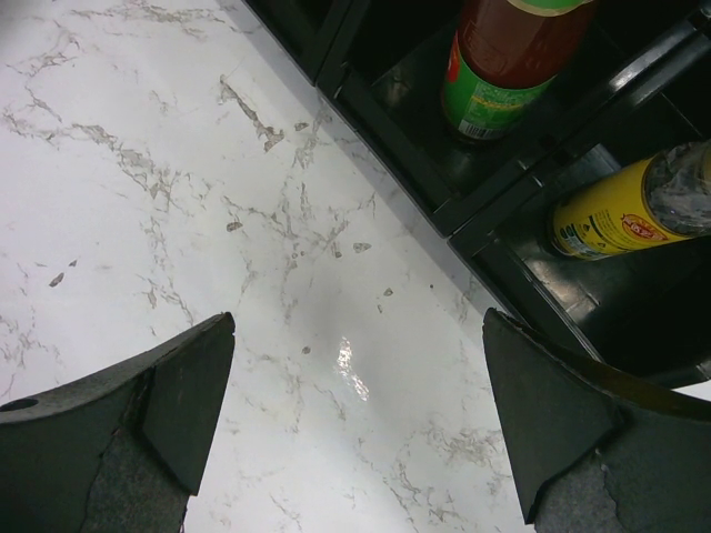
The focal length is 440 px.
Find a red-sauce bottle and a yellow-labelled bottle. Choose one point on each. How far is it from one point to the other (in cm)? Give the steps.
Red-sauce bottle: pixel (512, 44), depth ~ 16.9 cm
Yellow-labelled bottle: pixel (652, 204), depth ~ 16.3 cm
Offset across the image ~ 8.1 cm
Depth offset = 16.9 - 16.3 = 0.6 cm
Total distance = sqrt(offset across the image**2 + depth offset**2) = sqrt(8.1**2 + 0.6**2) = 8.1 cm
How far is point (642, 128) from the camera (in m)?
0.270
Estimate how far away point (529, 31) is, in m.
0.160
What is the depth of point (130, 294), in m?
0.289
